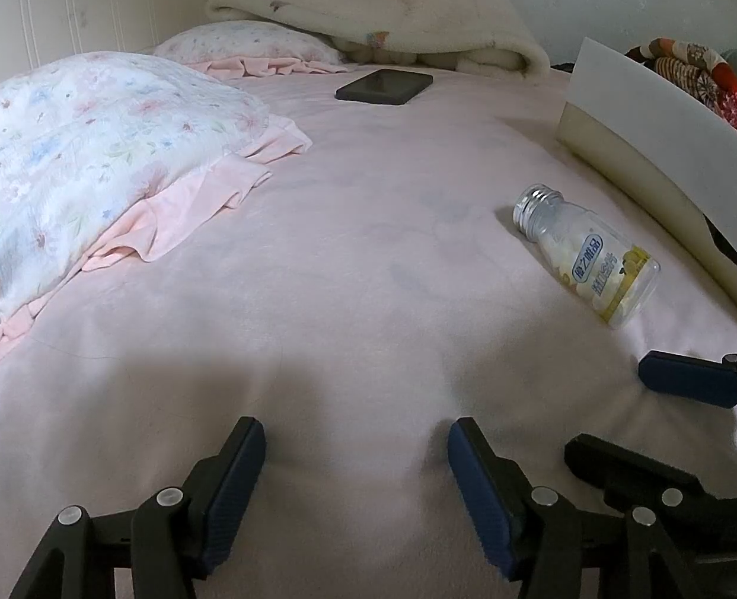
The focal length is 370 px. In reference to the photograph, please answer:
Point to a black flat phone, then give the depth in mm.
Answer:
[384,86], 391 mm

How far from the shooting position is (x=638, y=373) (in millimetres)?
120

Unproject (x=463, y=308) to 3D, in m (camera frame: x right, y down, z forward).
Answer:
(0.039, 0.003, 0.145)

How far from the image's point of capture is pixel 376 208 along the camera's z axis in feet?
0.641

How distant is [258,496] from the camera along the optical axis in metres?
0.092

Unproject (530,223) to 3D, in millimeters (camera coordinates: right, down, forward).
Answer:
(83, -40, 171)

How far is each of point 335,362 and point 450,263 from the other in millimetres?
72

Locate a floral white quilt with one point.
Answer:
(37, 169)

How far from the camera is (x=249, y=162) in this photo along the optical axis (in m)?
0.223

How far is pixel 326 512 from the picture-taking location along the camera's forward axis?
0.295ft

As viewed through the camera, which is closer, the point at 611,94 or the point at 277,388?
the point at 277,388

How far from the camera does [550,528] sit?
0.191 ft

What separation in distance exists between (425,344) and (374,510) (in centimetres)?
6.3

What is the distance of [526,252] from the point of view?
0.562 feet

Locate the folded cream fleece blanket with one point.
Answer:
(381,9)

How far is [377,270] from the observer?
0.160 metres

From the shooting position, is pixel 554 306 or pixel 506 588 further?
pixel 554 306

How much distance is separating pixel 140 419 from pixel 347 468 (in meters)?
0.076

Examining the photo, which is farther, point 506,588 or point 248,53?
point 248,53
